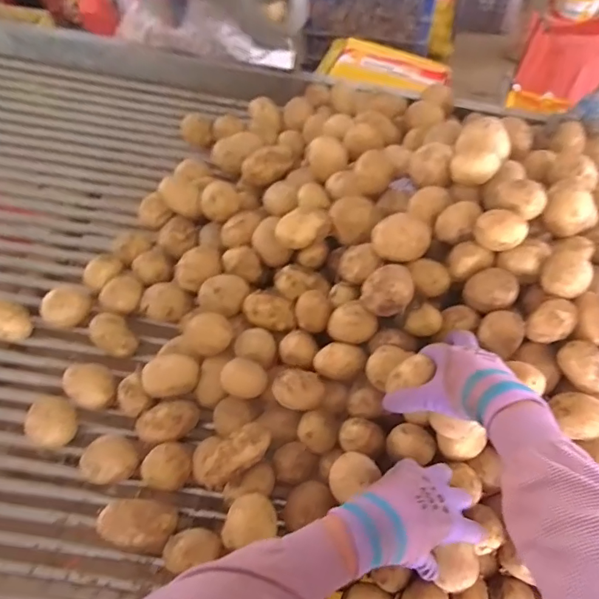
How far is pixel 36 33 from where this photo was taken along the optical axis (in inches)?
40.65

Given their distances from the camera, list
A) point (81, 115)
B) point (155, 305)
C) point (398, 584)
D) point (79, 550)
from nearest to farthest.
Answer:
point (398, 584)
point (79, 550)
point (155, 305)
point (81, 115)

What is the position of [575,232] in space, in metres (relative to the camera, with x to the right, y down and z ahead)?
(0.348, -0.080, 0.539)

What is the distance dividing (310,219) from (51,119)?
0.86 meters

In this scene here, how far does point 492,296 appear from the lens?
0.51m

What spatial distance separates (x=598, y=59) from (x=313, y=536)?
1.60m

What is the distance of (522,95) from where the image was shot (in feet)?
3.88

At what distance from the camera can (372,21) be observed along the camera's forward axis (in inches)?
74.91

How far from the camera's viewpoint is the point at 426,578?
1.374 feet

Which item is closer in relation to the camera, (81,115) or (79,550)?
(79,550)

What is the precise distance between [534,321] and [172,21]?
2.911ft

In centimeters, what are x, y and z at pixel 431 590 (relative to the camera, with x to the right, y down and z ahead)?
(14.4, 31.9, 42.7)

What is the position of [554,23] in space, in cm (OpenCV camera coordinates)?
(75.1, -77.8, 135.6)

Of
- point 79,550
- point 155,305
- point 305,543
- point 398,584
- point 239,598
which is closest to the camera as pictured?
point 239,598

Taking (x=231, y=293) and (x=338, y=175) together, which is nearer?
(x=231, y=293)

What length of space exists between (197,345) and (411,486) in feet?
1.05

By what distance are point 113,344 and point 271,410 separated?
240mm

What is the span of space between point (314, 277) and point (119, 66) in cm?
74.0

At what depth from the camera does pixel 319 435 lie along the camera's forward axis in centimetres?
52.2

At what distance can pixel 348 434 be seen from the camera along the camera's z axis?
1.667 feet

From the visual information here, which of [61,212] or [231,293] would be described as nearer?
[231,293]

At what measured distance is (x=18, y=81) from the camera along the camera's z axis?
1140 millimetres

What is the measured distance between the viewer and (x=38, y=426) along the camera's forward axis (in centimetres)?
57.6
